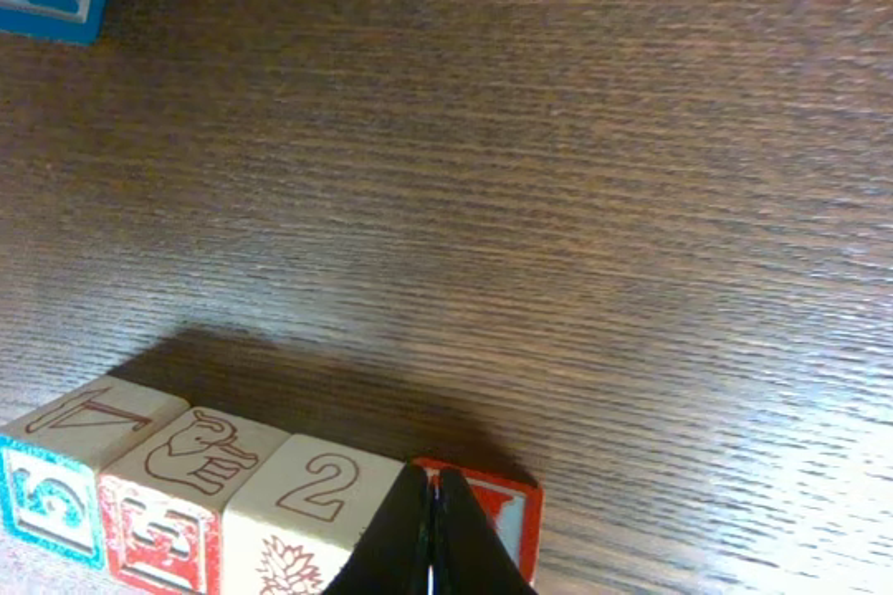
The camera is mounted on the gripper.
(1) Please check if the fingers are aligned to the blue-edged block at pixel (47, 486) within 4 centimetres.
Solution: no
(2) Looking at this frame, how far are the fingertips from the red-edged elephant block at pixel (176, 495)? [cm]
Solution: I estimate 5.2 centimetres.
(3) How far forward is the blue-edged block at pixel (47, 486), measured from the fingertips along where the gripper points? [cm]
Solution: The blue-edged block at pixel (47, 486): 1.6 centimetres.
